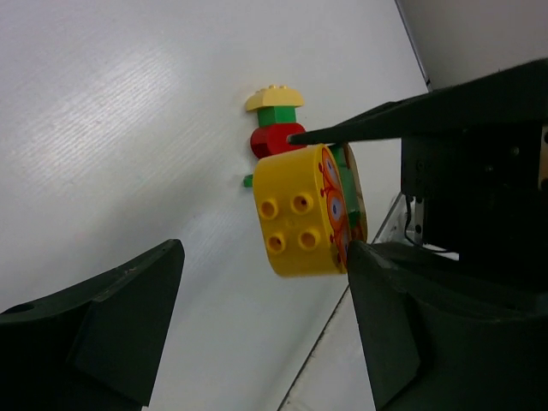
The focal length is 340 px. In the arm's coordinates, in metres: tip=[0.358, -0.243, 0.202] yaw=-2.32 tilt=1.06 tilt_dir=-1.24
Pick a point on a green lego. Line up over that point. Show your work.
Green lego: pixel (278, 115)
Going straight down, the gripper lands at: (261, 246)
Error right in the picture ≈ 0.147 m
Error up in the picture ≈ 0.119 m
Picture right, in the arm's axes = (cos(yaw), sin(yaw)) = (cos(-2.32), sin(-2.32)) = (-0.681, -0.732)
Picture up, in the arm's axes = (-sin(yaw), cos(yaw)) = (0.732, -0.681)
Move = error right × picture right + error up × picture up = 0.147 × (-0.681, -0.732) + 0.119 × (0.732, -0.681) = (-0.013, -0.189) m
Goal = tip + move = (0.358, -0.243) + (-0.013, -0.189) = (0.345, -0.432) m
Length of the move = √((-0.013)² + (-0.189)²) = 0.189 m
Already lined up (within 0.02 m)? 0.189 ≥ 0.02, so no
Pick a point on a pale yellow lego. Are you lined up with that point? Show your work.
Pale yellow lego: pixel (275, 96)
Going straight down, the gripper lands at: (261, 246)
Error right in the picture ≈ 0.141 m
Error up in the picture ≈ 0.138 m
Picture right, in the arm's axes = (cos(yaw), sin(yaw)) = (cos(-2.32), sin(-2.32)) = (-0.681, -0.732)
Picture up, in the arm's axes = (-sin(yaw), cos(yaw)) = (0.732, -0.681)
Move = error right × picture right + error up × picture up = 0.141 × (-0.681, -0.732) + 0.138 × (0.732, -0.681) = (0.005, -0.197) m
Goal = tip + move = (0.358, -0.243) + (0.005, -0.197) = (0.363, -0.440) m
Length of the move = √(0.005² + (-0.197)²) = 0.197 m
Lined up (within 0.02 m)? 0.197 ≥ 0.02, so no
